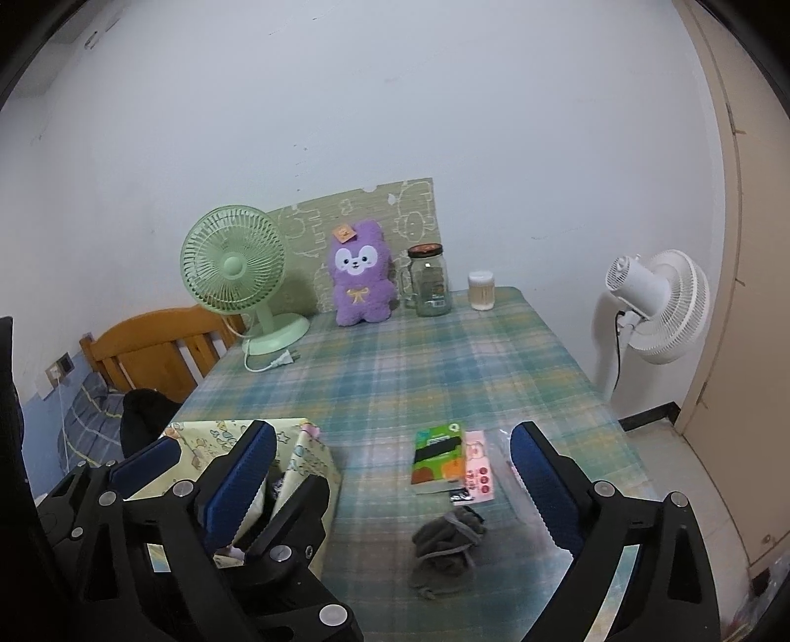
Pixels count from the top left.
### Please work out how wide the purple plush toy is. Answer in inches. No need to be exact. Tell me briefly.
I'd estimate 5 inches.

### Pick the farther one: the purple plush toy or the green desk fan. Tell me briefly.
The purple plush toy.

